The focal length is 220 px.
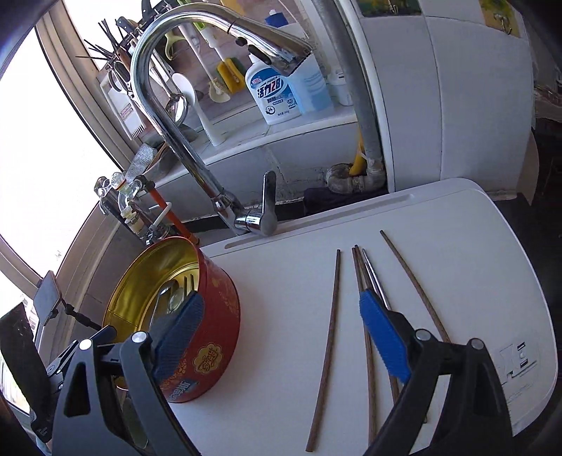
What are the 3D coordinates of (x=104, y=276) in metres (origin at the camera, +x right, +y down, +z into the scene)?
(-0.512, 0.124, 0.449)

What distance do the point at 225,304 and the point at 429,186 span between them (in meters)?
0.350

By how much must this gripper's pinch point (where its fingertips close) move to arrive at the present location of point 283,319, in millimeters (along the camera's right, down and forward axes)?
(-1, 70, 122)

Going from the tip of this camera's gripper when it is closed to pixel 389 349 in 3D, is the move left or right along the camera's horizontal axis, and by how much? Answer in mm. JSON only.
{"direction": "right", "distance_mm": 42}

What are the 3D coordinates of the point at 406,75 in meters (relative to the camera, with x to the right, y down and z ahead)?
(0.152, -0.195, 0.179)

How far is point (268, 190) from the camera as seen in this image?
33.1 centimetres

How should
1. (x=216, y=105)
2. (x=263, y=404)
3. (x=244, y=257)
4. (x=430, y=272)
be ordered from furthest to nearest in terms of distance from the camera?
(x=216, y=105) > (x=244, y=257) > (x=430, y=272) > (x=263, y=404)

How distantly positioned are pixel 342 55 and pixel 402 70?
7.8 cm

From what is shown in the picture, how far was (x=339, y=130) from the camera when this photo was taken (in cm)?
32.8

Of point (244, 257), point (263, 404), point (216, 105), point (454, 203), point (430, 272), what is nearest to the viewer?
point (263, 404)

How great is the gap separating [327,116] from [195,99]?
0.288 m

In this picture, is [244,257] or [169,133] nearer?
[169,133]

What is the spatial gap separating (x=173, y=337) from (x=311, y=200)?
13.96 inches

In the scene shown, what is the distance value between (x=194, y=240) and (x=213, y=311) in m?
0.316

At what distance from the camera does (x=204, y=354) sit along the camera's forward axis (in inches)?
7.98

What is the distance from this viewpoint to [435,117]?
20.8 centimetres

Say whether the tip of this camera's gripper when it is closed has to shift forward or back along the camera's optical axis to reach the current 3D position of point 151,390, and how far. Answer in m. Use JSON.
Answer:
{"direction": "back", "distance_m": 0.086}

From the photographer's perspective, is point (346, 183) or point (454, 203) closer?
point (454, 203)

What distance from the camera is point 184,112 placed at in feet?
1.288

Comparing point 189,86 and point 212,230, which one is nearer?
point 189,86

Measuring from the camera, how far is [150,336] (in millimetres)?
71

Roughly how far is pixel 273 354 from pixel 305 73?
15.91 inches

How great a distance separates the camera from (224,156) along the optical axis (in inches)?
16.56

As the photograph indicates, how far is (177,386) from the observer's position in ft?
0.585

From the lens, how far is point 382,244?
0.259m

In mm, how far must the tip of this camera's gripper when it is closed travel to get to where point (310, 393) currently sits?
141

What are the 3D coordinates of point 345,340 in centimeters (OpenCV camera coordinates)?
(6.6, 11.4, 20.3)
